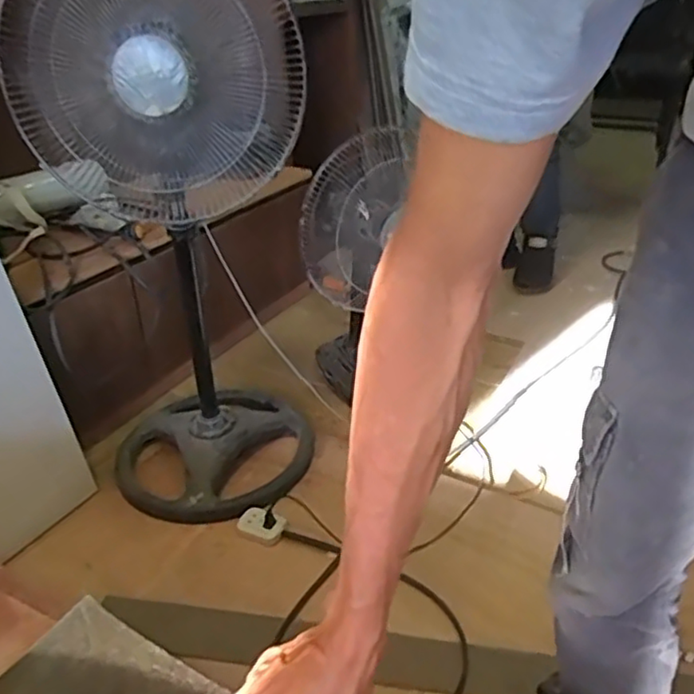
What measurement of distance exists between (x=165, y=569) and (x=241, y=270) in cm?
100.5

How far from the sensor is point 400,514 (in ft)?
1.294

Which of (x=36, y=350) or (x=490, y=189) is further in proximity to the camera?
(x=36, y=350)

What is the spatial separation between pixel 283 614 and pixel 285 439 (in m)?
0.433

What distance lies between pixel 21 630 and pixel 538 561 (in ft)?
2.986

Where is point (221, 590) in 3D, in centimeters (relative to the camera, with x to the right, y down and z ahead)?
(-21.5, 41.7, 107.8)

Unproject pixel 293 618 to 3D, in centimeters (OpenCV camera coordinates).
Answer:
(-8.6, 44.2, 102.7)

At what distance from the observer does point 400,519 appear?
1.297 feet

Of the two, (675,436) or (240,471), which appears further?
(240,471)

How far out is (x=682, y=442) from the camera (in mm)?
499

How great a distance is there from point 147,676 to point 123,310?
92.5 cm

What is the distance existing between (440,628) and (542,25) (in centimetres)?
94.0

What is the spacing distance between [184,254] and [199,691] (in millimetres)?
1066

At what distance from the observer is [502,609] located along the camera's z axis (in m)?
1.113

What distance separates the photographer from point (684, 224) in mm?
471

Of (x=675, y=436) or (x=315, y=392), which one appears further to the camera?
(x=315, y=392)

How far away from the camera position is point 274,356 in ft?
6.254

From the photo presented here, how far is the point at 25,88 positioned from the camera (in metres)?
0.913

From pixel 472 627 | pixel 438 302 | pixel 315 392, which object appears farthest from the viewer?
pixel 315 392

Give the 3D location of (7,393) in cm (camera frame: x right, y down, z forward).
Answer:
(-61.7, 8.5, 114.5)

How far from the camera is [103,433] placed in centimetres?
144.8

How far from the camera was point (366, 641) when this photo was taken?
1.336 feet

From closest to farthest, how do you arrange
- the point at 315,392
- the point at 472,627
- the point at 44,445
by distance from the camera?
1. the point at 472,627
2. the point at 44,445
3. the point at 315,392
